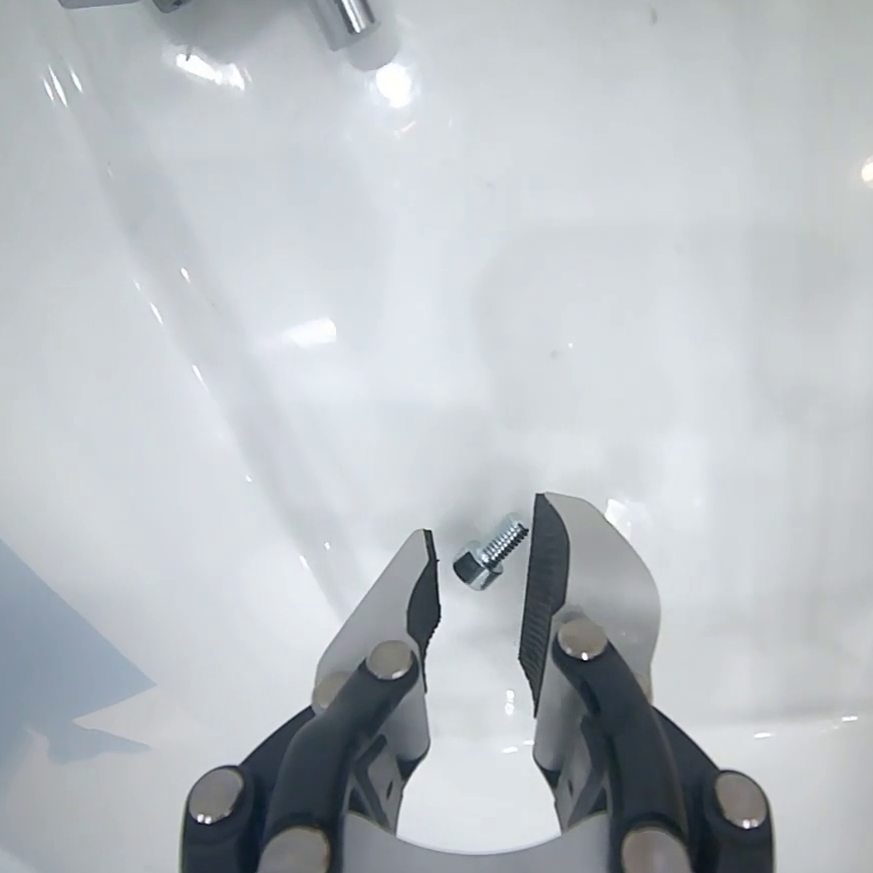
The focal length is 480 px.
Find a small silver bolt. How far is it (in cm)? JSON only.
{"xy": [491, 553], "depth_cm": 14.0}
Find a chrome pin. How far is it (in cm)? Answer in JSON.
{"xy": [349, 19], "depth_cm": 8.1}
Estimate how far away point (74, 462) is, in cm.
14.4
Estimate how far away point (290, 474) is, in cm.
13.6
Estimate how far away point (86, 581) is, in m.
0.17
